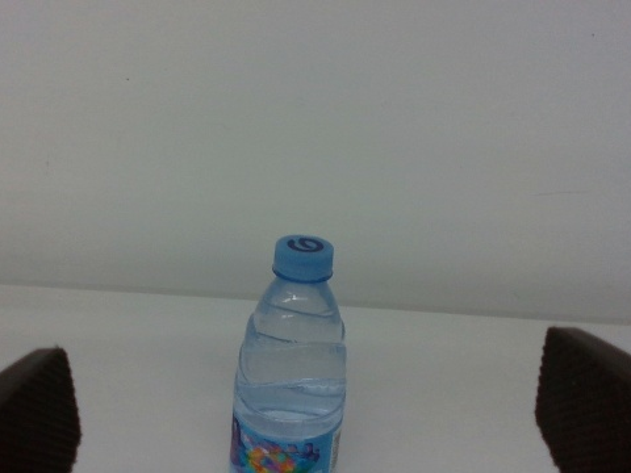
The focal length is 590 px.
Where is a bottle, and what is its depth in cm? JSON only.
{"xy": [291, 365], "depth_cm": 34.7}
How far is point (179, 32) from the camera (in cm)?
57.1
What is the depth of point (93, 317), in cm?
56.5
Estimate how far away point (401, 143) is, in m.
0.61
